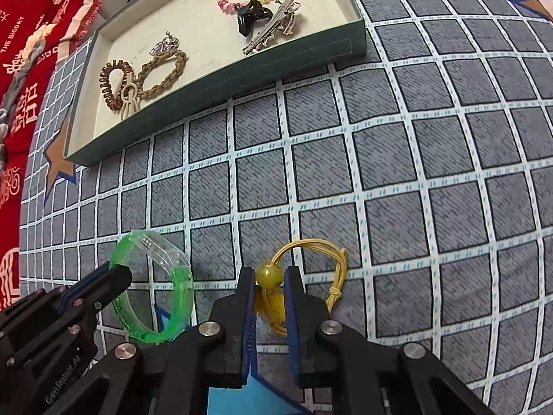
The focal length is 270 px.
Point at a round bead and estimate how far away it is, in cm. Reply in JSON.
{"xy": [268, 276], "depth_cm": 11.7}
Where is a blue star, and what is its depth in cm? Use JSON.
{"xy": [258, 402], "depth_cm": 15.0}
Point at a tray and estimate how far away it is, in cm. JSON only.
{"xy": [181, 6], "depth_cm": 24.5}
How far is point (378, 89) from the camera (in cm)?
15.4
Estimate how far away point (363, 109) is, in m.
0.157
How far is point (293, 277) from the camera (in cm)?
10.7
